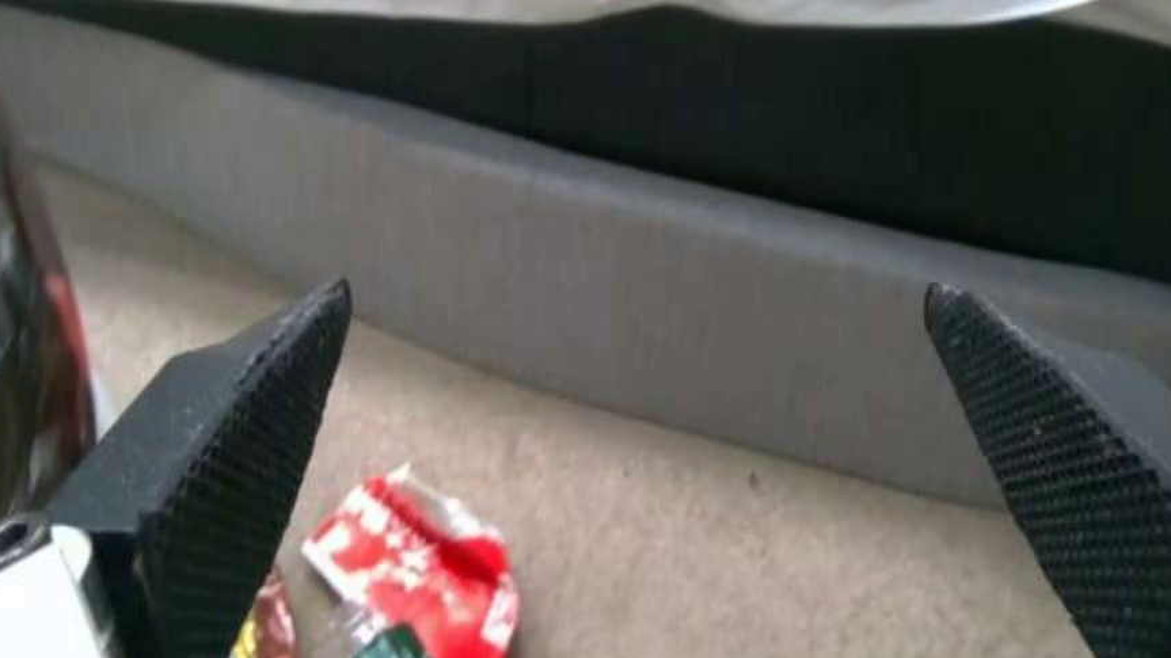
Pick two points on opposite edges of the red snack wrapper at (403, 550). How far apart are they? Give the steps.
Physical size ~ 15.3 cm
Opposite edges: (344, 499), (509, 641)
Size in the image = sqrt((509 - 344)**2 + (641 - 499)**2) = 218 px
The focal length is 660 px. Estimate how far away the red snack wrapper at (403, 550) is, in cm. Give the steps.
Depth = focal length * physical size / size in the image = 660 * 15.3 / 218 = 46.3 cm
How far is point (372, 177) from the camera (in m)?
0.566
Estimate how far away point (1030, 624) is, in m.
0.523
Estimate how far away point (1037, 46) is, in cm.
44.0
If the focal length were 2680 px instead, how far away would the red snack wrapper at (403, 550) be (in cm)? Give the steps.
Depth = focal length * physical size / size in the image = 2680 * 15.3 / 218 = 188.1 cm
